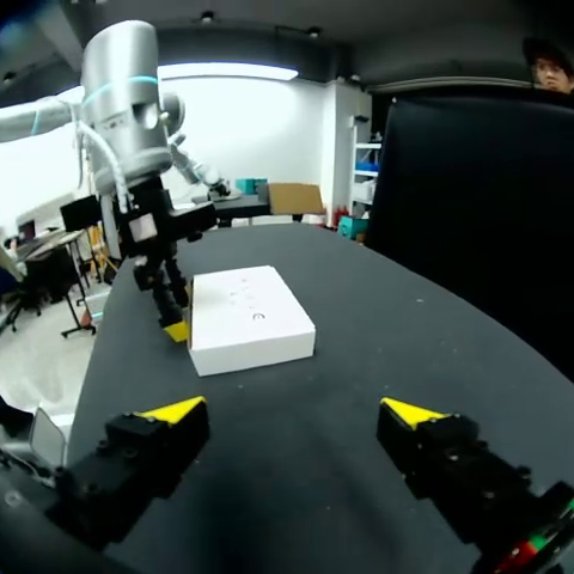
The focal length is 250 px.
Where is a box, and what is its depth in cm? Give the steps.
Position in the image: (251, 316)
Endpoints: (189, 327), (303, 309)
Size in the image = √((303 - 189)² + (327 - 309)²) = 115 px
Physical size ≈ 14.2 cm
Depth = focal length · physical size / size in the image = 250 · 14.2 / 115 = 30.9 cm
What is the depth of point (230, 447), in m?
0.196
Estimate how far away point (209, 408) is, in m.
0.234
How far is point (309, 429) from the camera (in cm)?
21.7
